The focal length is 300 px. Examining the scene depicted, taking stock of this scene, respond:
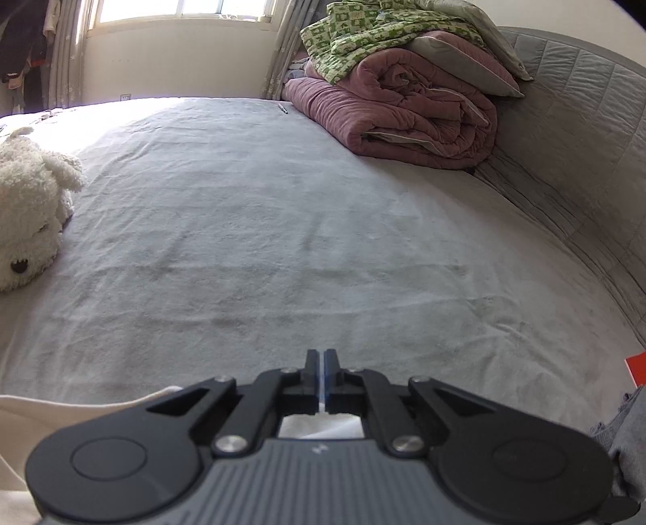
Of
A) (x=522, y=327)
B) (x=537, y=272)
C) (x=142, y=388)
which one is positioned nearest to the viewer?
(x=142, y=388)

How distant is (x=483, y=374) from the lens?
0.246m

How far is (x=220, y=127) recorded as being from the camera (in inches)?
25.57

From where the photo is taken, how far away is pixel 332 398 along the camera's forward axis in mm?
102

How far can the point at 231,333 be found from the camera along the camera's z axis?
22.5 centimetres

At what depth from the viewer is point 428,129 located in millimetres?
697

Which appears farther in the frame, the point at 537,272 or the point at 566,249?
the point at 566,249

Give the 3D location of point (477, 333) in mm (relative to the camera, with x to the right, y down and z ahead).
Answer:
(167, 52, 285)

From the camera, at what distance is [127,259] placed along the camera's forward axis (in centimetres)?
25.4

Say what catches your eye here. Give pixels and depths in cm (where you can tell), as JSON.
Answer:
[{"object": "grey bed sheet", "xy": [258, 225], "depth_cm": 34.4}, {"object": "window", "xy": [177, 10]}, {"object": "white plush toy", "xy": [30, 206]}, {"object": "green patterned blanket", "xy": [363, 36], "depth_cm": 59.3}, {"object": "mauve quilt", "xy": [403, 117], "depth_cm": 65.8}, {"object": "padded headboard", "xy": [573, 120]}]

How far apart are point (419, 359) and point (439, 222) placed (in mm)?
303

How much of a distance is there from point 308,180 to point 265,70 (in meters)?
1.897

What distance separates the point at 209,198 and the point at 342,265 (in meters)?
0.199

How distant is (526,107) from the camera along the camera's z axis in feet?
2.159

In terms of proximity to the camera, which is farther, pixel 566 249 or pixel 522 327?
pixel 566 249

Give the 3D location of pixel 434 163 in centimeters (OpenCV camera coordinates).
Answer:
(32.1, -33.6, 75.3)

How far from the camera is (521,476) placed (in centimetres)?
4.2

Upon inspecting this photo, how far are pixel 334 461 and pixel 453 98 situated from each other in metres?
0.885
